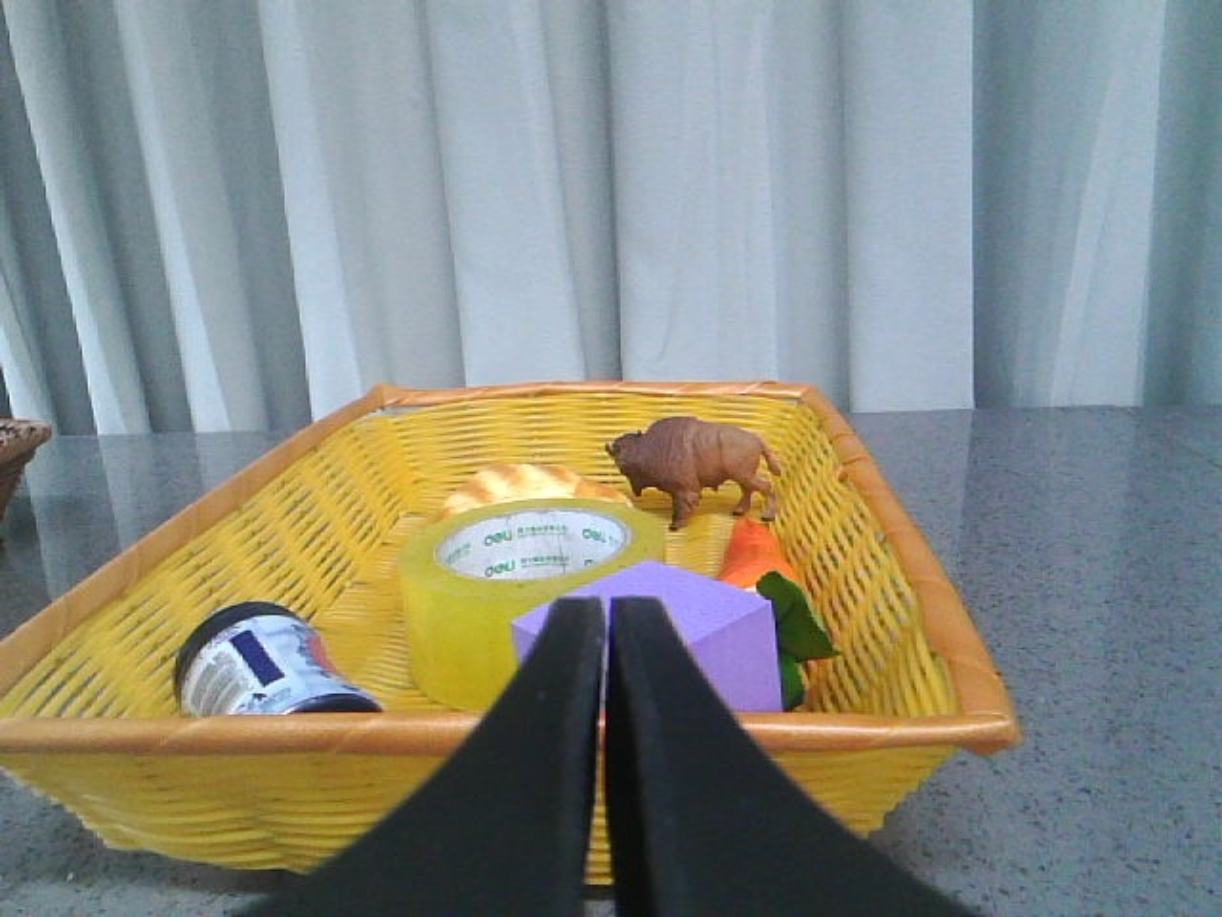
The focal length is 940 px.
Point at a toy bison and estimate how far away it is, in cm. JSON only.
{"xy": [680, 457], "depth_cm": 50.7}
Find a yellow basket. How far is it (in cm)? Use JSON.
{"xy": [302, 533], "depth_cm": 44.8}
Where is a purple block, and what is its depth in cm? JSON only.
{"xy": [722, 621], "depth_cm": 28.2}
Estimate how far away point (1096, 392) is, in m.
0.742
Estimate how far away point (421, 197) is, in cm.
74.4
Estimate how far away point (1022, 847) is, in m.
0.286
